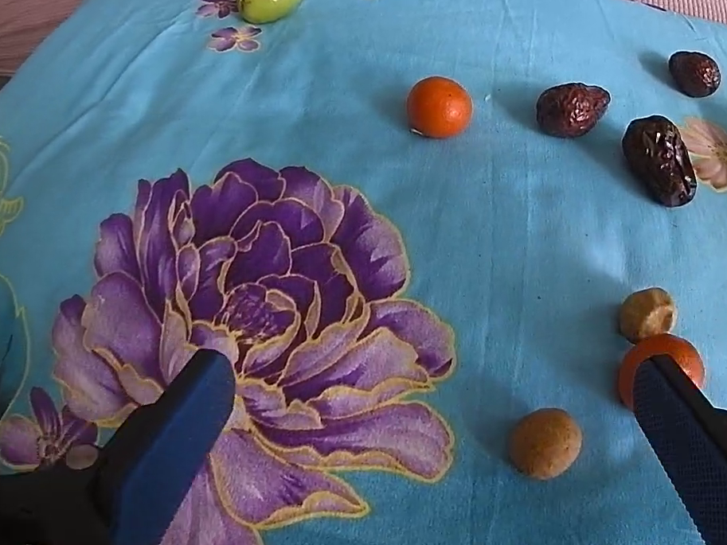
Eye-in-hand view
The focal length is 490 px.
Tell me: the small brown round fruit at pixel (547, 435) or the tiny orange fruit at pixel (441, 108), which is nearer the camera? the small brown round fruit
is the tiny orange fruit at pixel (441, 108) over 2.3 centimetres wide yep
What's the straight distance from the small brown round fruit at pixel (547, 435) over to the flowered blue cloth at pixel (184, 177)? 20.6 centimetres
